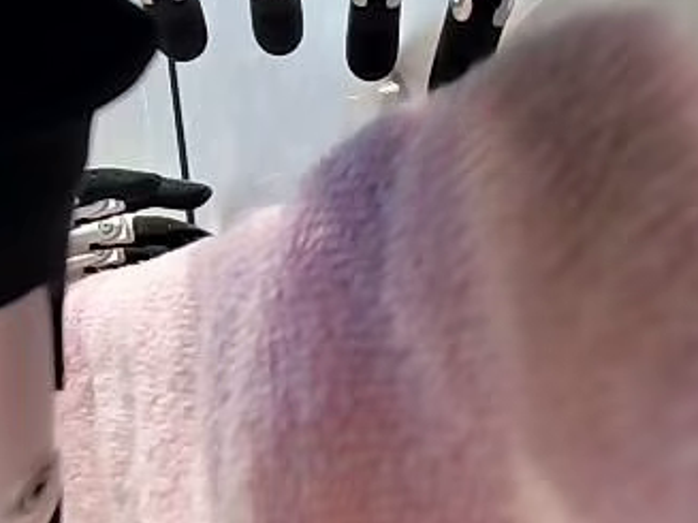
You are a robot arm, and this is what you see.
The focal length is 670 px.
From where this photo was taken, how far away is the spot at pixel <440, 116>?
Approximately 11.2 cm.
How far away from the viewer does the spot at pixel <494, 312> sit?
Approximately 10.7 cm.
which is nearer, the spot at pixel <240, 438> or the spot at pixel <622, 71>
The spot at pixel <622, 71>.
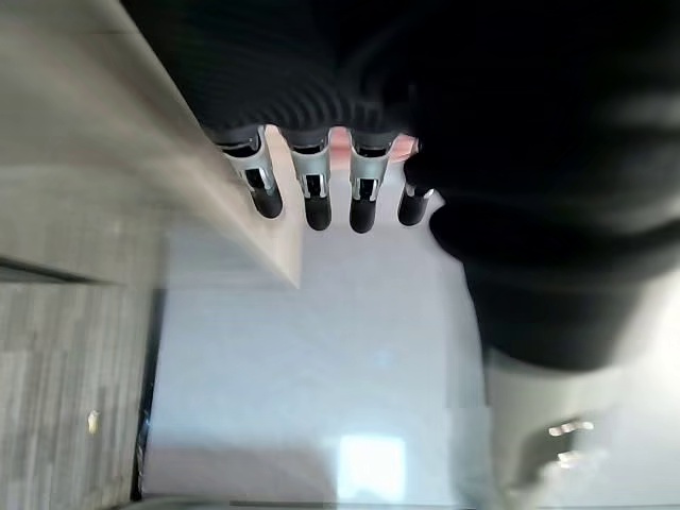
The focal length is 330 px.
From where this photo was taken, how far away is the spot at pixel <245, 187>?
Approximately 14.6 cm.
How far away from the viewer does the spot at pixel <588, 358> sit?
Approximately 7.6 cm.
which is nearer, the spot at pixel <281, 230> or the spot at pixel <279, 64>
The spot at pixel <279, 64>.
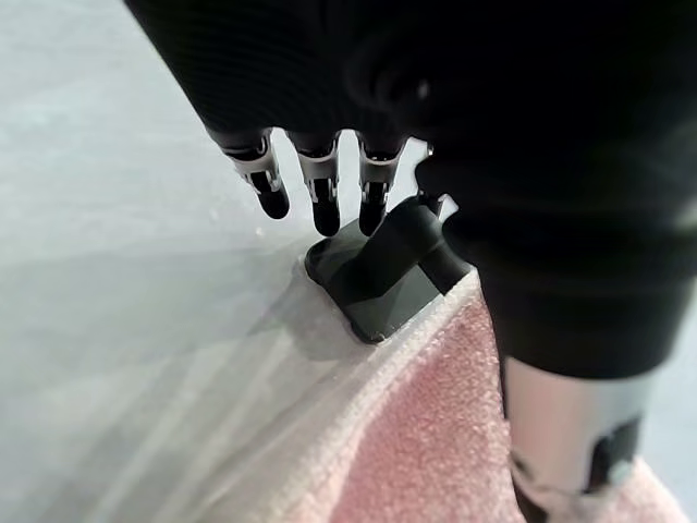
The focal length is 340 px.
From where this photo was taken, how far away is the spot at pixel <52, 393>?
Approximately 13.0 cm.
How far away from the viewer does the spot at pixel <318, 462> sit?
Approximately 14.4 cm.
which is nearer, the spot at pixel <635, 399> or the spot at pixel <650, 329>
The spot at pixel <650, 329>.
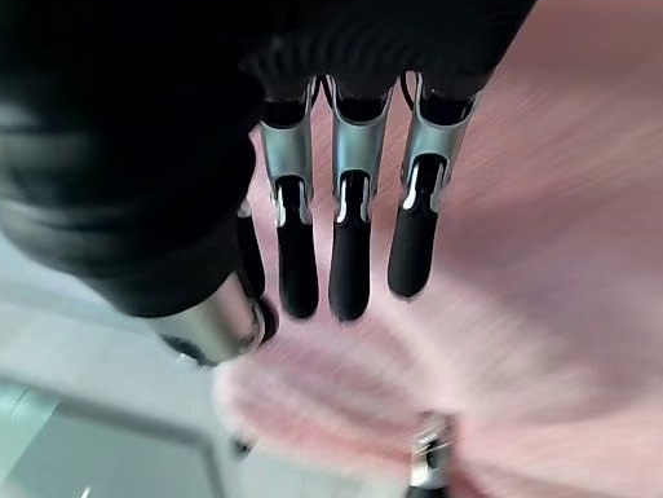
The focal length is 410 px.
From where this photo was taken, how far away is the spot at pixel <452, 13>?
Approximately 7.1 cm.
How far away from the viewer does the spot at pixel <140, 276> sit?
Approximately 6.7 cm.
